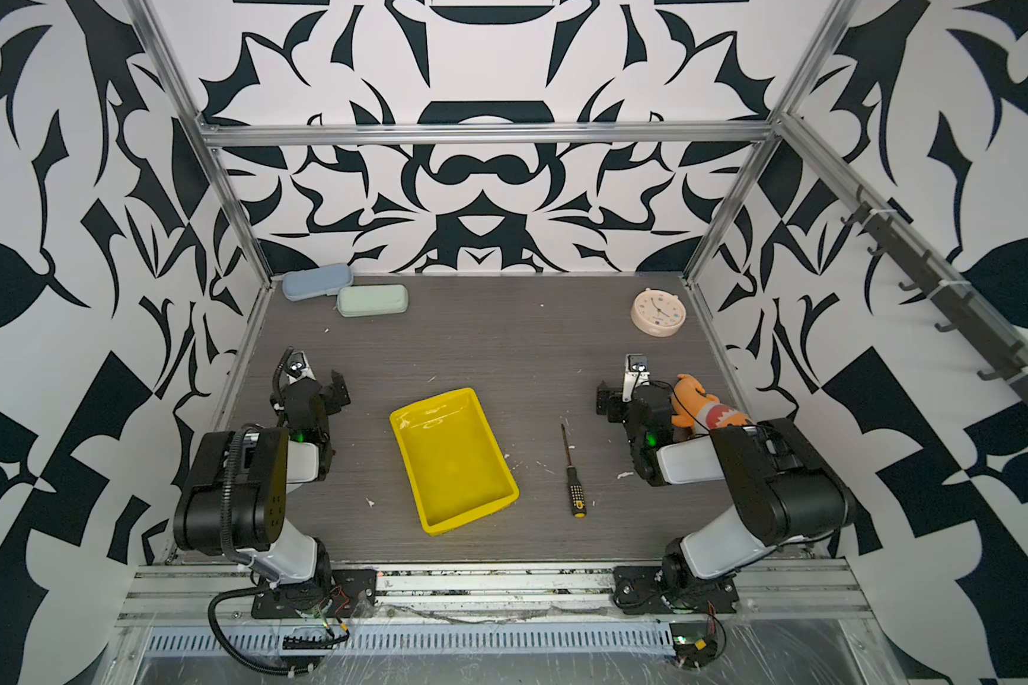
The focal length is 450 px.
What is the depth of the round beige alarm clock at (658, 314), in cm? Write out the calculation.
Edges: (630, 309), (686, 318)
Real size ≈ 13.6 cm
Size in pixels = √((686 - 630)² + (318 - 309)²) = 57 px
Distance from the camera = focal length · real size / size in pixels = 450 · 13.6 / 57 = 107.4 cm
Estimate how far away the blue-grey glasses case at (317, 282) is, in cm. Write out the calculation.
Edges: (283, 287), (351, 277)
Real size ≈ 17.8 cm
Size in pixels = √((351 - 283)² + (287 - 277)²) = 69 px
Distance from the camera = focal length · real size / size in pixels = 450 · 17.8 / 69 = 116.1 cm
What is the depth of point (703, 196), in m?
1.090
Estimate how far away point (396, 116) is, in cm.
94.6
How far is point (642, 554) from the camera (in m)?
0.794
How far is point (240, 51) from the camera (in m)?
0.844
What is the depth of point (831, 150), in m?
0.815
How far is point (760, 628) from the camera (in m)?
0.722
